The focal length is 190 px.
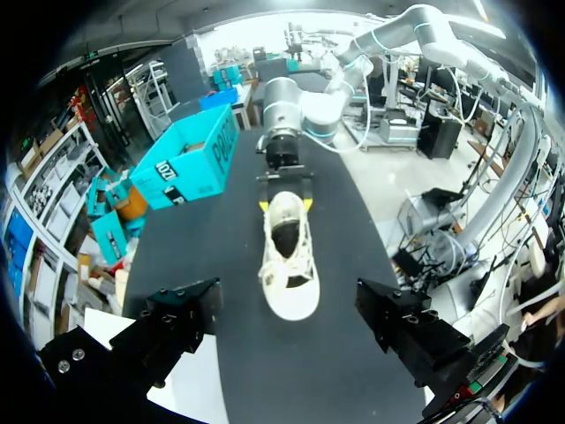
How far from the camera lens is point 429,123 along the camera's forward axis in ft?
4.806

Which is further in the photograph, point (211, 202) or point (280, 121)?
point (211, 202)

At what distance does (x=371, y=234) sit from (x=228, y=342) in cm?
36.5

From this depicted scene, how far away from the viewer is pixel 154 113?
2.745 metres

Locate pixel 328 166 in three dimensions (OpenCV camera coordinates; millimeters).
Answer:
(114, -159, 540)

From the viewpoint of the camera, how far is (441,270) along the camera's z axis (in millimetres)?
780

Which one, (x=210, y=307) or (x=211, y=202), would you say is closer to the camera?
(x=210, y=307)

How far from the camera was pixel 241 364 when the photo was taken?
9.76 inches

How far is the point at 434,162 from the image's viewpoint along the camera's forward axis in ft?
5.436

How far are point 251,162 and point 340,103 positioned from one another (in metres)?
0.345

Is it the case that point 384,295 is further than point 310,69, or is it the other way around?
point 310,69

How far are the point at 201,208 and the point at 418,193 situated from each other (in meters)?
1.677

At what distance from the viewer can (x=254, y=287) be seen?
0.341m

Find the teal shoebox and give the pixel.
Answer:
(190, 163)

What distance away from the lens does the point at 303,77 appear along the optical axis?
1617 mm

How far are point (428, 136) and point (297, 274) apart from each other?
229.2 centimetres

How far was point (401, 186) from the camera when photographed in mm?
1455

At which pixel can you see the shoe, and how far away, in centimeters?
(287, 257), 30.4 centimeters

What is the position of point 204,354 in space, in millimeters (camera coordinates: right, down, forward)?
(-164, 256, 256)
